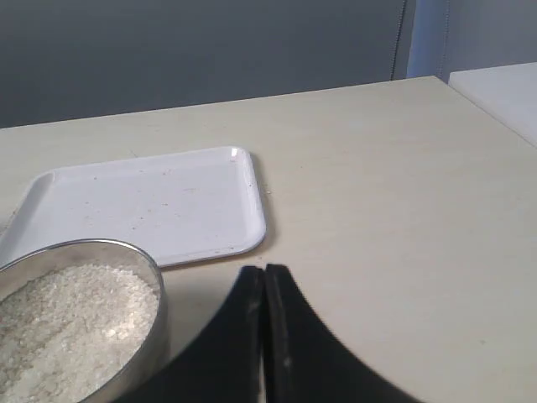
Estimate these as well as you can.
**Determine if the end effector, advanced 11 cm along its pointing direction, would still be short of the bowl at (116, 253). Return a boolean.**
True

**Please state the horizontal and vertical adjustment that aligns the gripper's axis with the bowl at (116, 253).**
Left 11.3 cm, down 8.8 cm

